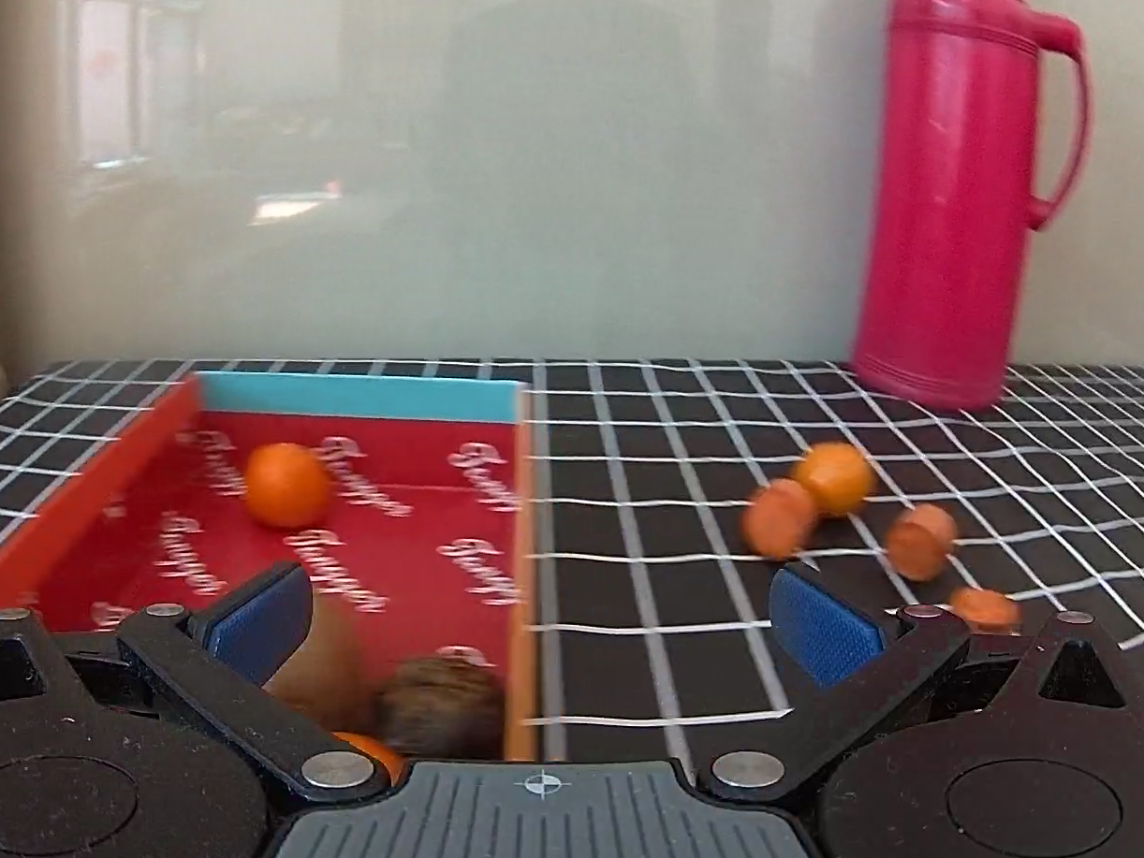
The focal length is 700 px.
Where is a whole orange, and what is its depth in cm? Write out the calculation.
Position in the image: (286, 481)
Endpoints: (287, 443), (287, 529)
Size in pixels = 529 − 443 = 86 px
Physical size ≈ 3.8 cm
Depth = focal length × physical size / size in pixels = 700 × 3.8 / 86 = 30.9 cm
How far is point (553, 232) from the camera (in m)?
0.54
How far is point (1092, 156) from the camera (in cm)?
50.4
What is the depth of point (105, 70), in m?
0.46
